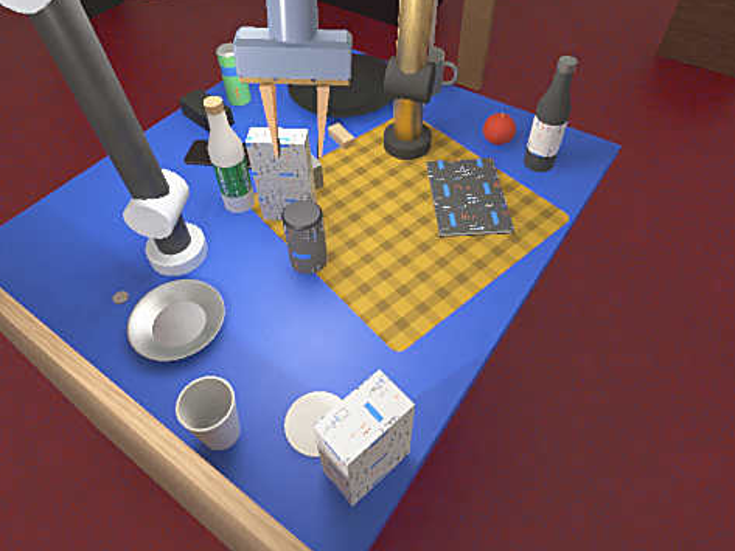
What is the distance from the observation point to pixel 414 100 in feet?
3.324

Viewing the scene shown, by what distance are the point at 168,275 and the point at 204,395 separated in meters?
0.283

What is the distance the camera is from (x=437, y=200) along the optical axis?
1.028 m

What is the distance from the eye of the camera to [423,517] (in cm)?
139.7

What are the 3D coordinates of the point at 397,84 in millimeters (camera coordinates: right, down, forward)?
(54, -355, 991)

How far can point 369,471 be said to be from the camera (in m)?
0.666

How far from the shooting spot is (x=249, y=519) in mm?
500

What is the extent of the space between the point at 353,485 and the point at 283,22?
0.507m

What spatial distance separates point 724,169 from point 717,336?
824mm

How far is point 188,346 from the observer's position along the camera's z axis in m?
0.846

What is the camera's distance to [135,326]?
863 mm

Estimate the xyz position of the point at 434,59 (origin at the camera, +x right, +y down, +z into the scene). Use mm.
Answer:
(155, -506, 1247)

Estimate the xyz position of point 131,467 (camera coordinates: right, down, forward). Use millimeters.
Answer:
(-632, 512, 1479)

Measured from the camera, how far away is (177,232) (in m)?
0.897

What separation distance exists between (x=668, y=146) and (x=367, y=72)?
1554 mm

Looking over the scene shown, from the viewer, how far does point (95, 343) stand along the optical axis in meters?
0.864

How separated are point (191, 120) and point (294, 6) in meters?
0.861
